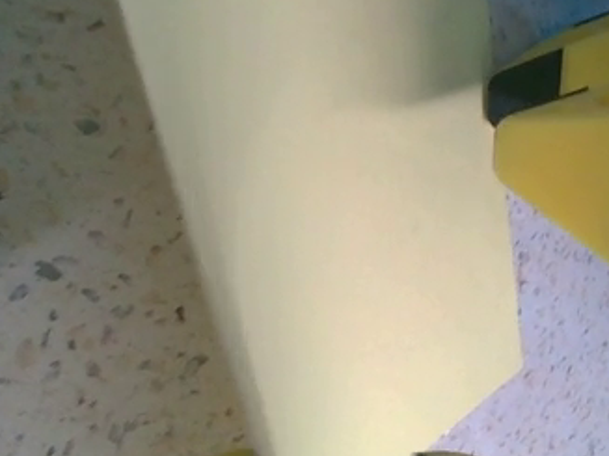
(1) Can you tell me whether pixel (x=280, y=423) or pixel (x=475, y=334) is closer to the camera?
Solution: Comparing pixel (x=280, y=423) and pixel (x=475, y=334), the smaller distance from the camera belongs to pixel (x=280, y=423).
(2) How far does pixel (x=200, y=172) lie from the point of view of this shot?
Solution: The estimated depth of pixel (x=200, y=172) from the camera is 0.146 metres.
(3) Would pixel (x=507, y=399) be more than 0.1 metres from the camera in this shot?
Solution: yes
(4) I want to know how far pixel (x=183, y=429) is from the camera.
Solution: The camera is separated from pixel (x=183, y=429) by 0.154 metres.
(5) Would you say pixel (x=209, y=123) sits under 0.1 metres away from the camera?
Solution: no
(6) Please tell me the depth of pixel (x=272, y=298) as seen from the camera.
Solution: Along the camera's viewing axis, pixel (x=272, y=298) is 0.164 metres out.
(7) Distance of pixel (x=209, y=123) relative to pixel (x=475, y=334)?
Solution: As the crow flies, pixel (x=475, y=334) to pixel (x=209, y=123) is 0.114 metres.
